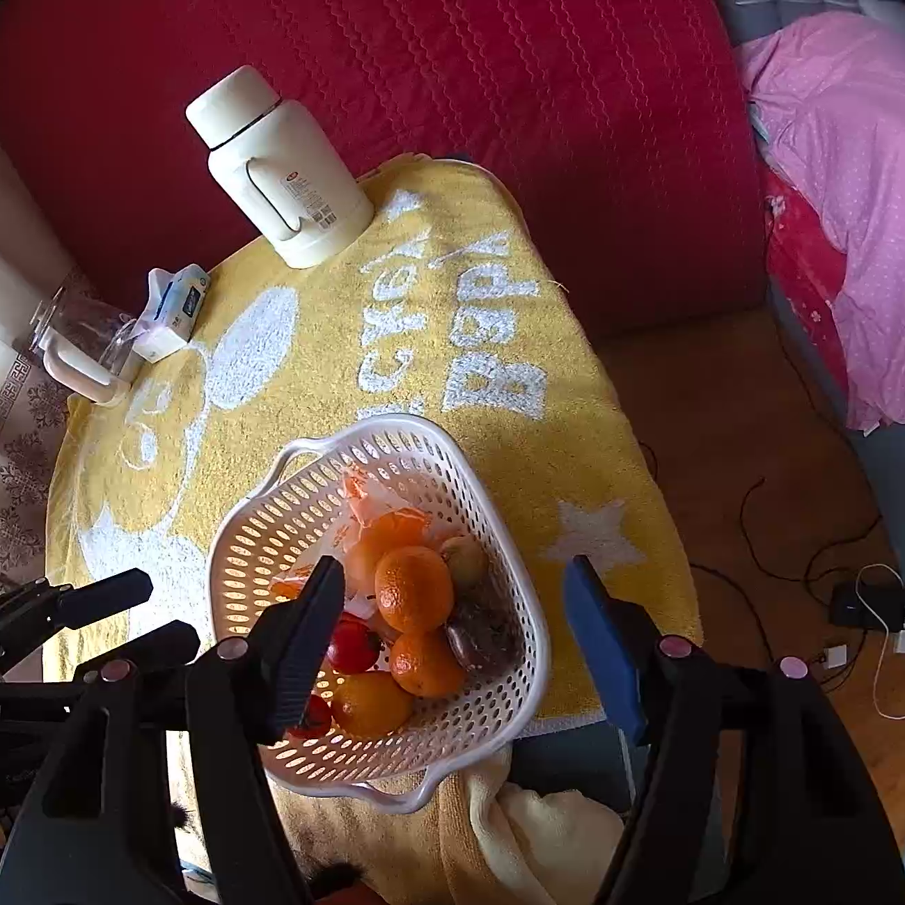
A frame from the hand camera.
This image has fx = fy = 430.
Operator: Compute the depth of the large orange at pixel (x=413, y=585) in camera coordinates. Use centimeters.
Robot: About 17.6 centimeters
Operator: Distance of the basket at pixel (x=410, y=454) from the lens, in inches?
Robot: About 8.8 inches
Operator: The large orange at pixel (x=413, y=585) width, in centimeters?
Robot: About 3.4 centimeters
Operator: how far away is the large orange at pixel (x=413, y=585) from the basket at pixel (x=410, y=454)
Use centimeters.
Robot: About 7.4 centimeters
